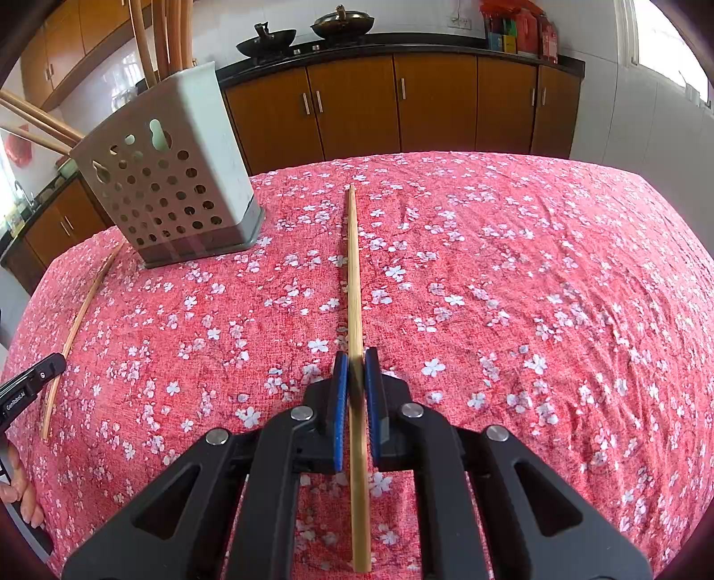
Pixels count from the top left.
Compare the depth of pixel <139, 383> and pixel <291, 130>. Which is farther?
Pixel <291, 130>
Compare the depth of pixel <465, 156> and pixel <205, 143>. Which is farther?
Pixel <465, 156>
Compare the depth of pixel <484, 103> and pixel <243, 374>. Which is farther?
Pixel <484, 103>
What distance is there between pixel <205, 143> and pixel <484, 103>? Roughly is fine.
1434 mm
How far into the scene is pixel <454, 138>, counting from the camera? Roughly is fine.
1201 mm
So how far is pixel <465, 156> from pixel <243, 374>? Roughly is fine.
306 mm
